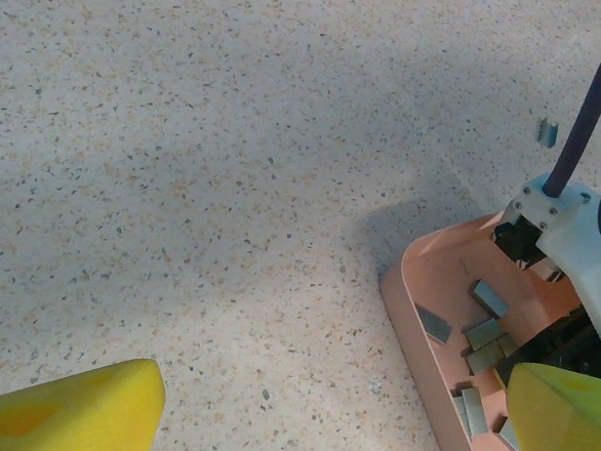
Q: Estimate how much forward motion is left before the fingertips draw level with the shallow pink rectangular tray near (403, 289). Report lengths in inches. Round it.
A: Approx. 5in.
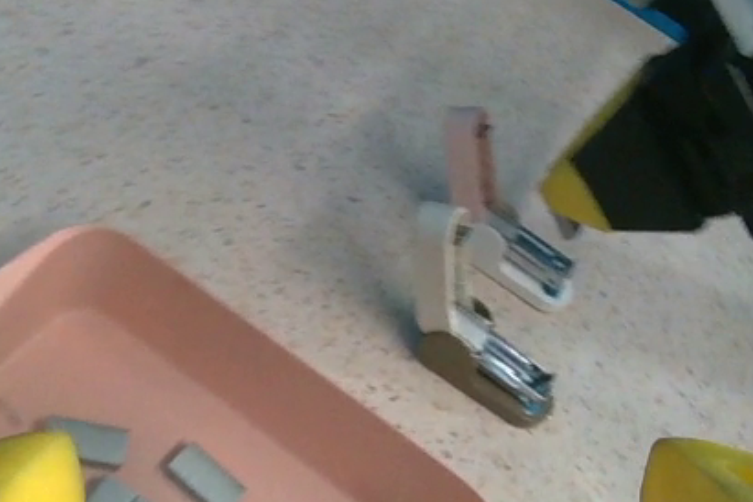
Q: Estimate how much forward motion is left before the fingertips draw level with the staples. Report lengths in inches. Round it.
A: Approx. 4in.
